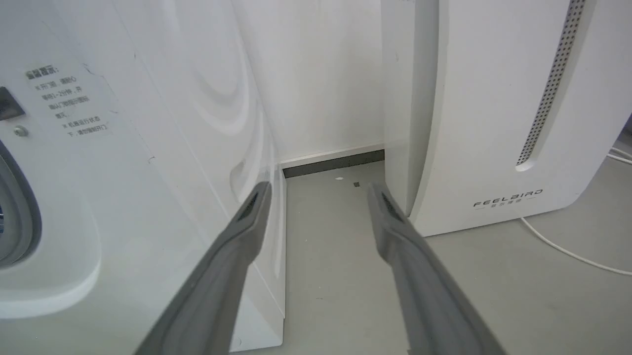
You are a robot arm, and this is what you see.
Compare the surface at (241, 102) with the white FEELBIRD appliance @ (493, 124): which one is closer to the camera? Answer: the white FEELBIRD appliance @ (493, 124)
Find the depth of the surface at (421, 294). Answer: 0.067 m
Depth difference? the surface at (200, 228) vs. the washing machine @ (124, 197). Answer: 0.032 m
